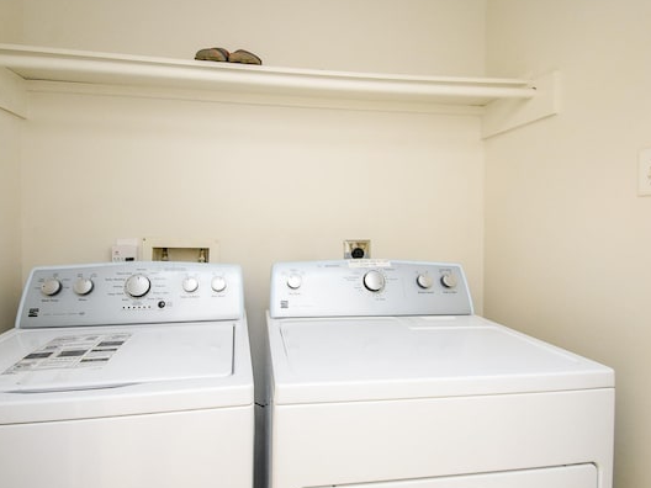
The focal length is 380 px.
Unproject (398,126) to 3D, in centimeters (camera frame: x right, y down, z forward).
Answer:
(30, -48, 156)

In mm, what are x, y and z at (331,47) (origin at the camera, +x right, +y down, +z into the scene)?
(22, -782, 1523)

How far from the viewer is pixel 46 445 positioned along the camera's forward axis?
0.58 metres

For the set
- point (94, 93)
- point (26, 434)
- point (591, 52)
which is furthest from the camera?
point (94, 93)

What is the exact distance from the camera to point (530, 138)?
4.33ft

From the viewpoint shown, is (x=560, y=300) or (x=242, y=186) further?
(x=242, y=186)

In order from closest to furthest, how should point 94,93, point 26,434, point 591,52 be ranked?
point 26,434
point 591,52
point 94,93

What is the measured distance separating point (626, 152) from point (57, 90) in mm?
1774

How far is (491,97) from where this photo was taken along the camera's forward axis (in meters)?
1.40

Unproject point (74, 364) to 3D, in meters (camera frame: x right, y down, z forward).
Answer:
(-0.48, 0.23, 0.74)

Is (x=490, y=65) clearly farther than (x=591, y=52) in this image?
Yes

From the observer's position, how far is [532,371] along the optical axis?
74 cm

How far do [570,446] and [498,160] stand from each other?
1.09m

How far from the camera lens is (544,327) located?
1253 millimetres

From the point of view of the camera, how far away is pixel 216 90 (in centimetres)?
142

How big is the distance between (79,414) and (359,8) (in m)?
1.62

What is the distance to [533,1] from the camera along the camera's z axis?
130 cm

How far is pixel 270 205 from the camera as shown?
1.49 metres

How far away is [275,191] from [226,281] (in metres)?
0.48

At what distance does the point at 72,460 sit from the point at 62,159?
116 cm

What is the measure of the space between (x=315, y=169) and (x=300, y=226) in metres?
0.23

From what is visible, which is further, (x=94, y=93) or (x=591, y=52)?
(x=94, y=93)

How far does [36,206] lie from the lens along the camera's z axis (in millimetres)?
1372
